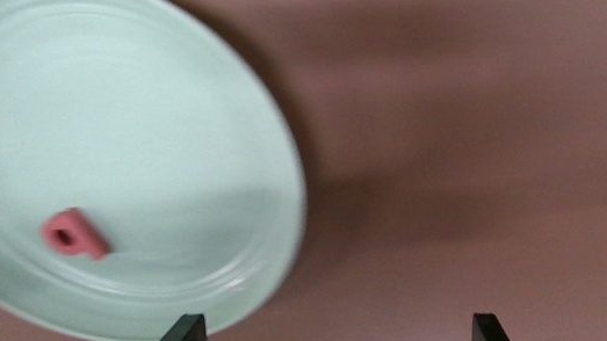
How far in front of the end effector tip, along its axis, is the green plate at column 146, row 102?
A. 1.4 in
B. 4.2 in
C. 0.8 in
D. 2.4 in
D.

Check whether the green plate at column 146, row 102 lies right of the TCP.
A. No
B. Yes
A.

